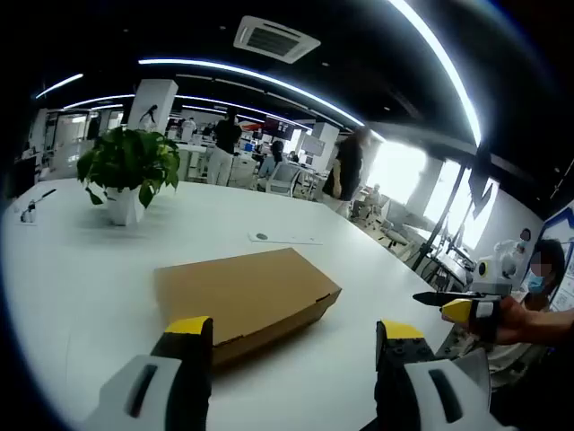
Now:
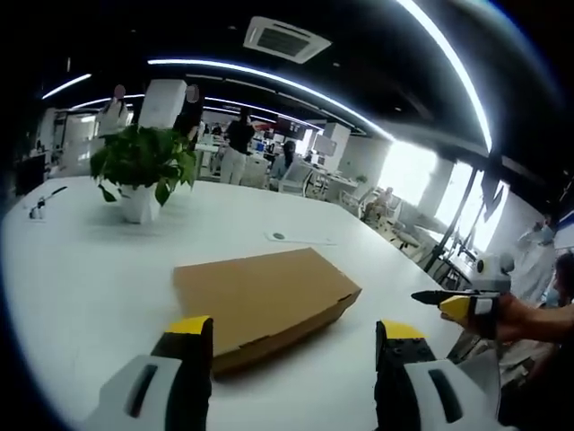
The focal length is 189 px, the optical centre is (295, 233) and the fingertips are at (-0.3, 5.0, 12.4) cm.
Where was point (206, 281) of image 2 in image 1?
[185, 282]
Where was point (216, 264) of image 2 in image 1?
[197, 264]
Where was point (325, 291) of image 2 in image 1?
[304, 290]
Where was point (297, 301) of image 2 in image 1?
[273, 301]
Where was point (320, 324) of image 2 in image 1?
[300, 324]
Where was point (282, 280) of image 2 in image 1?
[260, 280]
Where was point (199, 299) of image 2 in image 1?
[180, 299]
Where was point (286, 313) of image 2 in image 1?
[263, 313]
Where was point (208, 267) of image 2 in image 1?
[189, 267]
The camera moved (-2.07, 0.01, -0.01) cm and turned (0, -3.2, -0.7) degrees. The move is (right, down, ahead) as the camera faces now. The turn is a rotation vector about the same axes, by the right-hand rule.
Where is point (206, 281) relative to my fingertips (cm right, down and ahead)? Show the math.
Same point in image 1: (185, 282)
Lens distortion: too large to triangulate
Depth ≈ 24.2 cm
Right of the camera ≈ -12.6 cm
Down from the camera ≈ 6.8 cm
Offset = (right, down, depth) - fingertips = (-12.6, 6.8, 24.2) - (-0.3, 5.0, 12.4) = (-12.3, 1.8, 11.8) cm
Would closing now pinch that exact spot? no
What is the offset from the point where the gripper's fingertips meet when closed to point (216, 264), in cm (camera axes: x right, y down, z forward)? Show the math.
Same point in image 1: (197, 264)
Lens distortion: too large to triangulate
Depth ≈ 28.2 cm
Right of the camera ≈ -12.7 cm
Down from the camera ≈ 4.9 cm
Offset = (right, down, depth) - fingertips = (-12.7, 4.9, 28.2) - (-0.3, 5.0, 12.4) = (-12.4, -0.1, 15.8) cm
Would closing now pinch that exact spot? no
